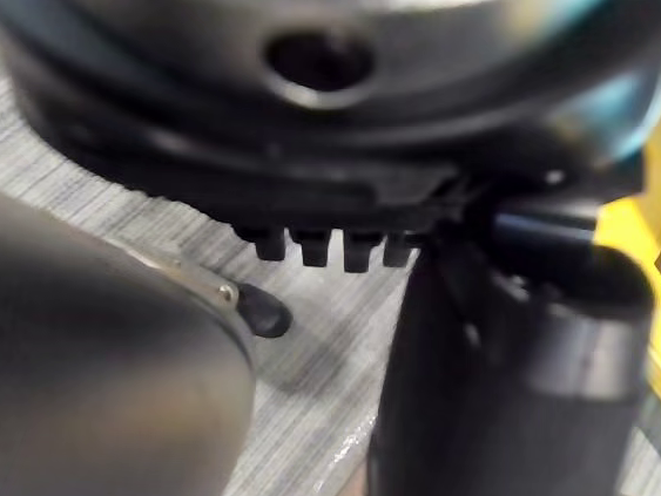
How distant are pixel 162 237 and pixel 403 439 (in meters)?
0.557

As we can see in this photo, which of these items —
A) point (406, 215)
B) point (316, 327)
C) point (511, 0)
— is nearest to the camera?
point (511, 0)

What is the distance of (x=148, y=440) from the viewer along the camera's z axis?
8.0cm

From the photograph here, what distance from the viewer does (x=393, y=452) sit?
6.2 centimetres

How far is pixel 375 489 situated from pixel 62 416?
0.063 meters

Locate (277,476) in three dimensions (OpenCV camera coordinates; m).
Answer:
(-0.088, 0.382, 0.561)

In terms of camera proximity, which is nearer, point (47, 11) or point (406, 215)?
point (47, 11)

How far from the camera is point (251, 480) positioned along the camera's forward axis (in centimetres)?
54.8

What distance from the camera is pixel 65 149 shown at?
0.175ft

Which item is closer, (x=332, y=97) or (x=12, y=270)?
(x=332, y=97)

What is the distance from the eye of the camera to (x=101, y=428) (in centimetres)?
7.1

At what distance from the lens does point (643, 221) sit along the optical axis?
57.2cm

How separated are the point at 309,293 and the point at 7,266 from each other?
1.672 feet

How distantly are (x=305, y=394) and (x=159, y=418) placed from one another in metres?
0.533

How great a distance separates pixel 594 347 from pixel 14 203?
12.3cm

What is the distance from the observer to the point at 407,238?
0.110 meters

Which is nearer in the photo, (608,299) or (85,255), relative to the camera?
(608,299)

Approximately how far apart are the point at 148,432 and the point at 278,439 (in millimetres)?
555

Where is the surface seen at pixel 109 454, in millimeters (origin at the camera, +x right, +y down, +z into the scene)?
(-46, 43, 72)

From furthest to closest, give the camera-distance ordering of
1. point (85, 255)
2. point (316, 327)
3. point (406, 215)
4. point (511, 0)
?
point (316, 327) → point (85, 255) → point (406, 215) → point (511, 0)

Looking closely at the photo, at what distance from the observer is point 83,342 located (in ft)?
0.240

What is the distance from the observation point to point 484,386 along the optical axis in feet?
0.154

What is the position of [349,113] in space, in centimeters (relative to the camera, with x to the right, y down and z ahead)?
(0.3, -1.7, 4.7)
